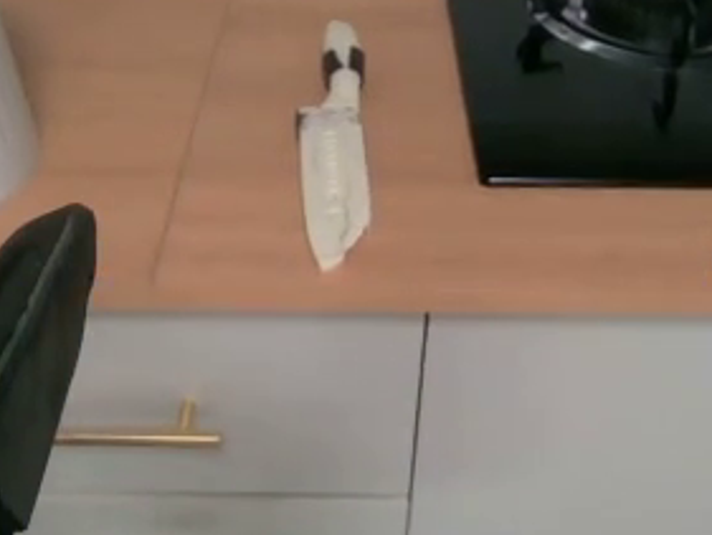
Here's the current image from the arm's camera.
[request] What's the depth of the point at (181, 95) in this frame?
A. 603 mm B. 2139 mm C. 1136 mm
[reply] A
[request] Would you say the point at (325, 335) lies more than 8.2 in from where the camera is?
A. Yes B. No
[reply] A
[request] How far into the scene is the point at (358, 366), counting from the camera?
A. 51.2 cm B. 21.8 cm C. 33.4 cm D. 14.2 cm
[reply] A
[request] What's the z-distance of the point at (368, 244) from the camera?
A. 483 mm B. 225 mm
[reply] A
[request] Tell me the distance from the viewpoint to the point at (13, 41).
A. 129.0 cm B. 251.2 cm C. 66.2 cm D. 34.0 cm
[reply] C
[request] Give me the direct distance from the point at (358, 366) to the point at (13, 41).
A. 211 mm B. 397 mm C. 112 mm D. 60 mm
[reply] B
